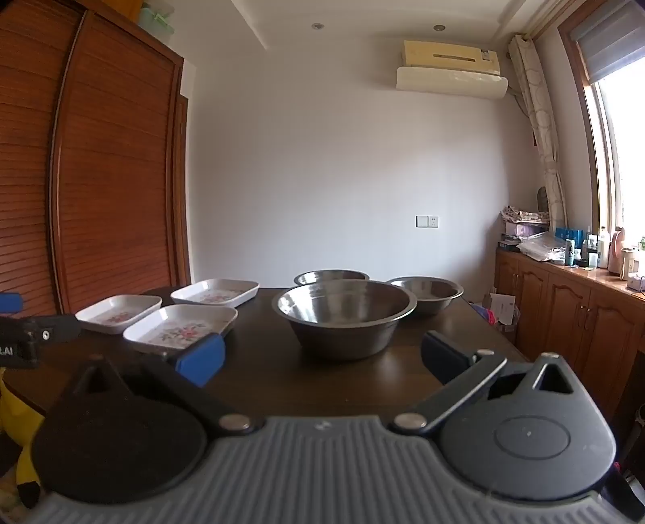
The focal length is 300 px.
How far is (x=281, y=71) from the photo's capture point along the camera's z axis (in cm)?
198.5

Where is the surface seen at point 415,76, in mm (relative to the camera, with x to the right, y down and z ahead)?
(628, -1297, 1688)

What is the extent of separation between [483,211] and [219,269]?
2122 mm

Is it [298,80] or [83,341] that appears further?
[298,80]

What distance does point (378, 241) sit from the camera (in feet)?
6.956

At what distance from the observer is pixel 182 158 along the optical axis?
82.44 inches

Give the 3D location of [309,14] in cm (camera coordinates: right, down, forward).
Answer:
(-10.7, -178.7, 156.9)

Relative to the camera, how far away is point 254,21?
1586mm

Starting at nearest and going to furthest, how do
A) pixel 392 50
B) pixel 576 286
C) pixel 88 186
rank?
pixel 88 186, pixel 576 286, pixel 392 50

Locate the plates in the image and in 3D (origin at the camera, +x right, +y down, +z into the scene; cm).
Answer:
[118, 313], at (-36.7, 8.7, 43.2)

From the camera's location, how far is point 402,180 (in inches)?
79.65

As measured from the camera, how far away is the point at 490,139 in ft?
6.117

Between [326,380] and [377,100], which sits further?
[377,100]

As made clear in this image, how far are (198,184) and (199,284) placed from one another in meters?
1.961

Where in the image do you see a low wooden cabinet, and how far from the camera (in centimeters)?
[564, 299], 112.5 centimeters

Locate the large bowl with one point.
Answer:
(345, 316)

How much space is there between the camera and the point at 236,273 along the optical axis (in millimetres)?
2306

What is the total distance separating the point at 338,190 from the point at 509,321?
1.509 metres

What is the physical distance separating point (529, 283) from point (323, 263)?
144.7 centimetres

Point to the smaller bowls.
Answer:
[331,278]

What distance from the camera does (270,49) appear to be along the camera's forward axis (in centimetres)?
196.0
